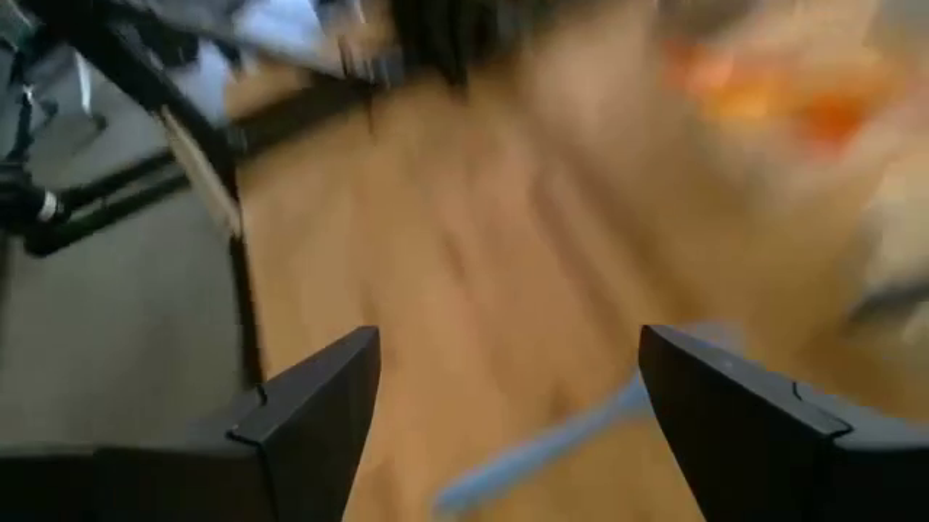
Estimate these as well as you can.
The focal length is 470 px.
the blue handle seen at 552,434 L/R	Right
the blue handle seen at 552,434 distance from lens	0.39 m
gripper-frame up/down to the blue handle seen at 552,434	0.22 m down
